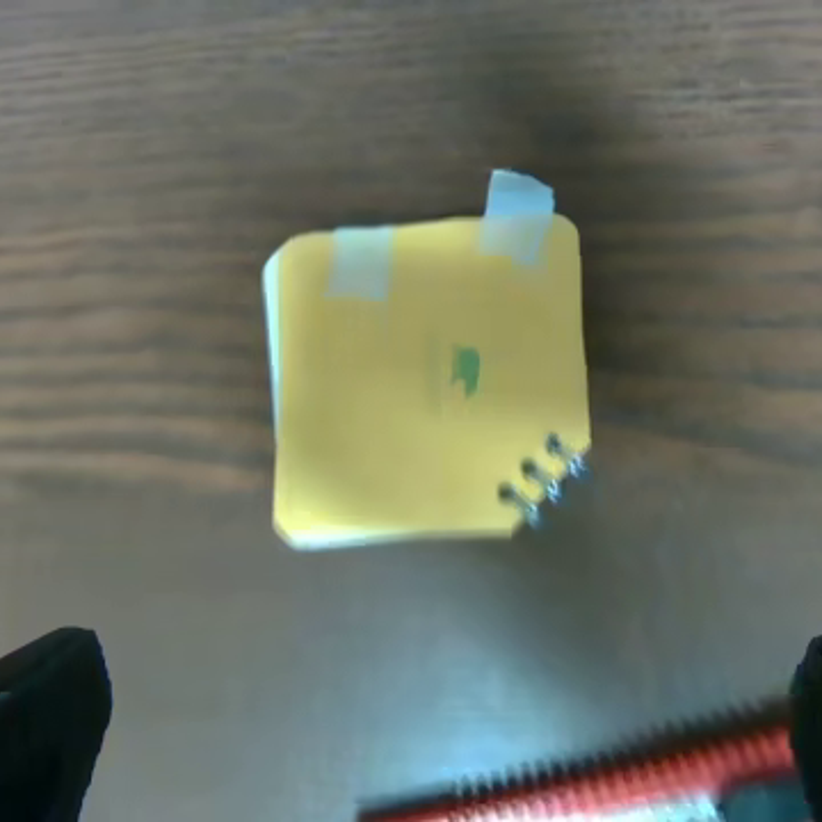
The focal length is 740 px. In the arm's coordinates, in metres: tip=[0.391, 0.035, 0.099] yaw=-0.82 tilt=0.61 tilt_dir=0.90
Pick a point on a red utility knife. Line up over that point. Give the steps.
Red utility knife: at (624, 766)
Spot straight below the gripper: (483, 596)
Offset right in the image ≈ 0.036 m
Offset up in the image ≈ -0.042 m
Image right, in the arm's axes = (cos(yaw), sin(yaw)) = (cos(-0.82), sin(-0.82)) = (0.682, -0.731)
Image up, in the arm's axes = (-sin(yaw), cos(yaw)) = (0.731, 0.682)
Move = offset right × image right + offset up × image up = 0.036 × (0.682, -0.731) + (-0.042) × (0.731, 0.682) = (-0.006, -0.055) m
Goal = tip + move = (0.391, 0.035) + (-0.006, -0.055) = (0.385, -0.020) m
Distance to move = √((-0.006)² + (-0.055)²) = 0.055 m
Lined up already (within 0.02 m)? 0.055 ≥ 0.02, so no
